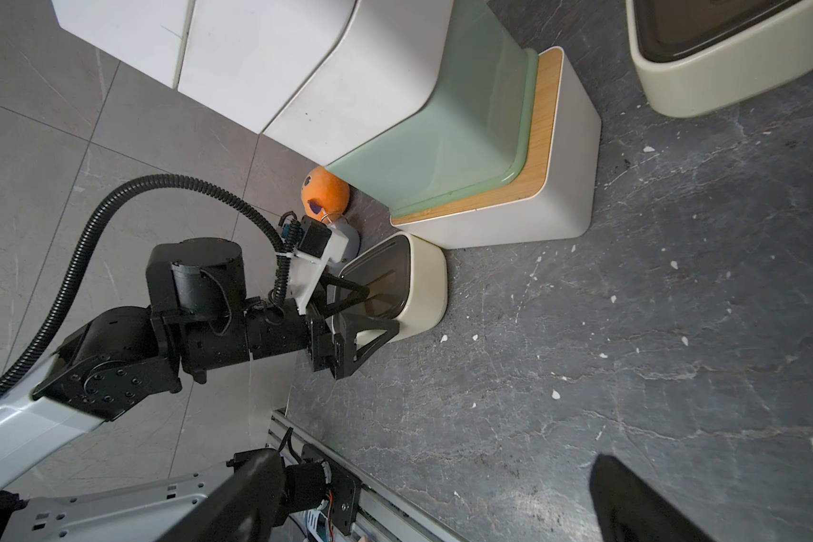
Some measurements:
State the lateral offset of the recessed brown slotted lid @ (680, 26) with respect to the gripper tips. Report lengths in mm.
Right by 168 millimeters
I need the approach-axis distance from the fingertips to the recessed brown slotted lid @ (680, 26). Report lengths in mm.
Around 218 millimeters
Up or down, in the image from the gripper's camera, to point the fingers at the recessed brown slotted lid @ (680, 26)?
Up
